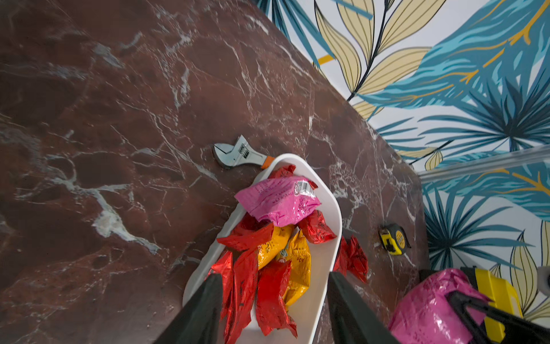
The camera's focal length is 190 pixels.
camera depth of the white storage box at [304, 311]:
10.2 inches
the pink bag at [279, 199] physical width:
2.1 inches
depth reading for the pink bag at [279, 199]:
7.8 inches
